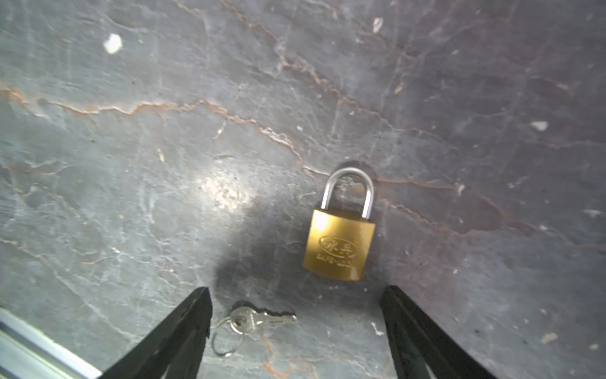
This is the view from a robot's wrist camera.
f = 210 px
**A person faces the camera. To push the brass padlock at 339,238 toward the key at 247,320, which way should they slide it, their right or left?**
right

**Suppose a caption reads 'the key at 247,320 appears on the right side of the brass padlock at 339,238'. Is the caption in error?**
yes

